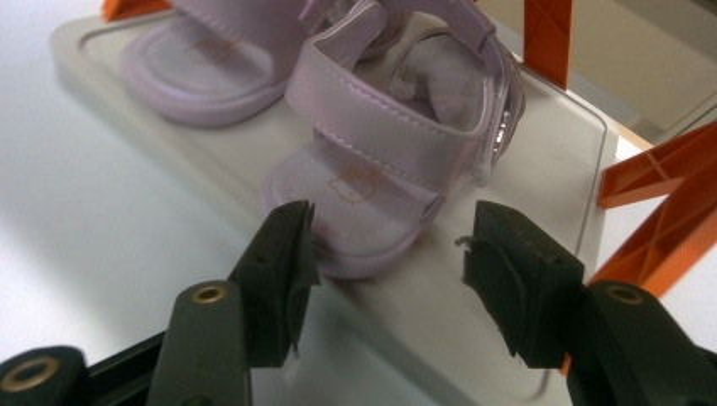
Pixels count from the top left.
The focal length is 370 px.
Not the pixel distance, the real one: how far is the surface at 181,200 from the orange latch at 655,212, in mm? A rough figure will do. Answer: About 179 mm.
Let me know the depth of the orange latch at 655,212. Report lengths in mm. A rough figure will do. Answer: About 141 mm.
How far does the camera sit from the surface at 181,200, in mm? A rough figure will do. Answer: About 134 mm.
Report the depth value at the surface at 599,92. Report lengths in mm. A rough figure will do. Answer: About 1418 mm.
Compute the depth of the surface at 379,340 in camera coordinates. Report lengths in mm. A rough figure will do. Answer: About 122 mm.
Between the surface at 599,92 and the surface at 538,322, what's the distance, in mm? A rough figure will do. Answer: About 1684 mm.
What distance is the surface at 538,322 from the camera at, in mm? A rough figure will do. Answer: About 71 mm.
